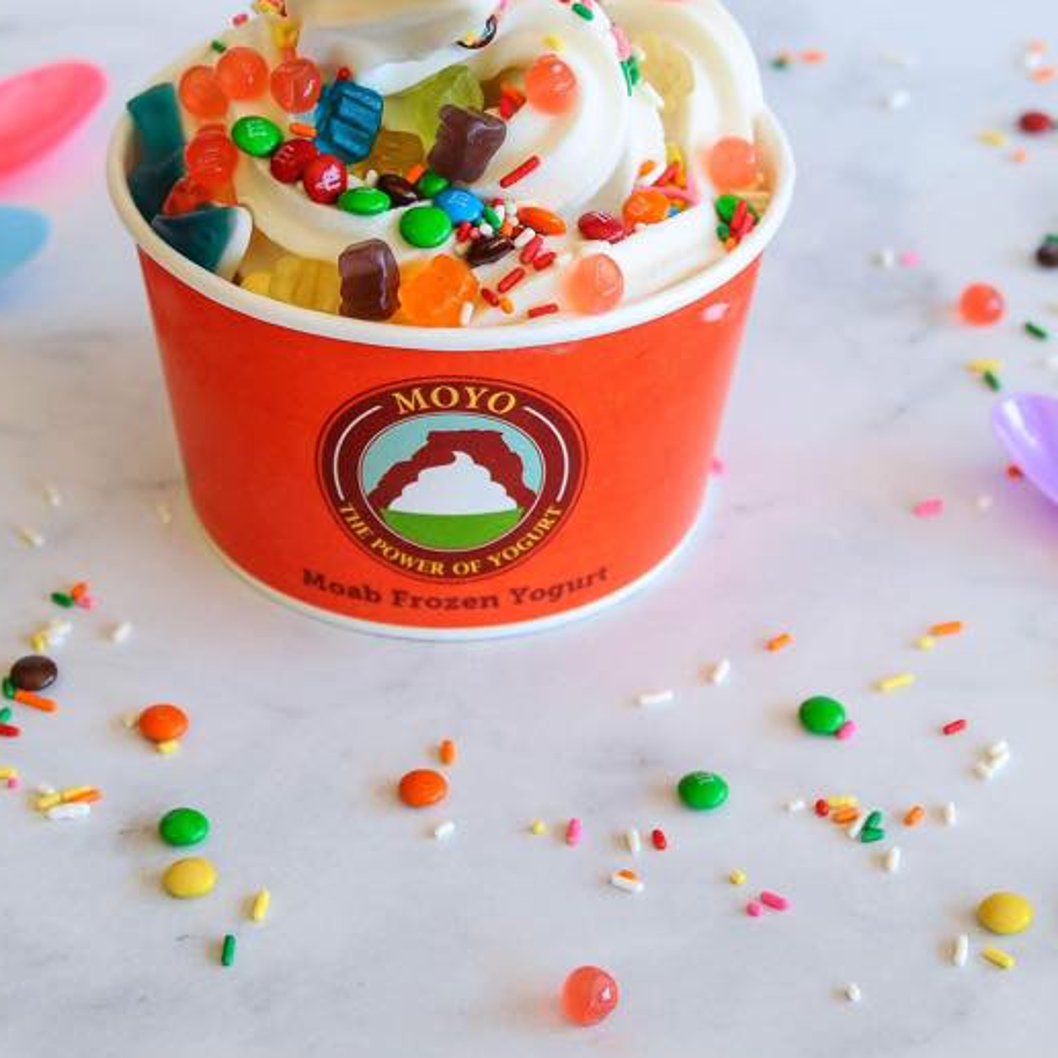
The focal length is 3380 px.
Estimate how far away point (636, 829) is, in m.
0.468
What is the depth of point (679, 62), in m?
0.494
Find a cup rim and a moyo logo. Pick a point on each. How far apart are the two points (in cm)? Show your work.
Cup rim: at (456, 337), depth ~ 45.6 cm
Moyo logo: at (452, 474), depth ~ 47.4 cm
Gap across the image ~ 1.9 cm
Depth gap = 47.4 - 45.6 = 1.8 cm
Straight-line distance = sqrt(gap across the image**2 + depth gap**2) = sqrt(1.9**2 + 1.8**2) = 2.6 cm
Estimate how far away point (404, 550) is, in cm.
48.6
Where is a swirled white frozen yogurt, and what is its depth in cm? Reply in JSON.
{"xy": [460, 132], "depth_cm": 46.2}
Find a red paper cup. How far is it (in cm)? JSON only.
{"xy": [448, 441], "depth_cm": 47.0}
